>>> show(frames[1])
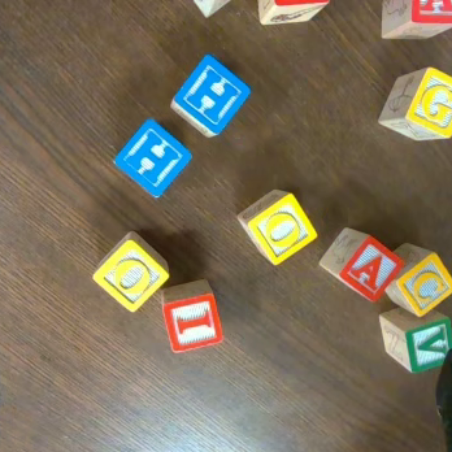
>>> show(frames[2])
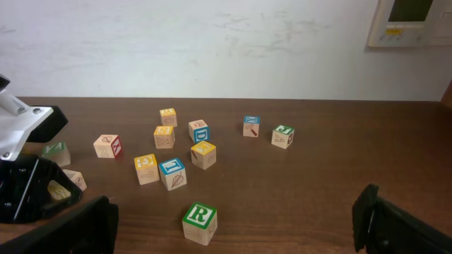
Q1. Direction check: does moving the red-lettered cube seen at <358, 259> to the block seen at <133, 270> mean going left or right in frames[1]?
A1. Left.

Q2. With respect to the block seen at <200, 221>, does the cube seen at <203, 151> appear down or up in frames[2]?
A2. Up.

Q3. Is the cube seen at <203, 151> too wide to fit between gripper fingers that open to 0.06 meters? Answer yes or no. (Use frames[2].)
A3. No.

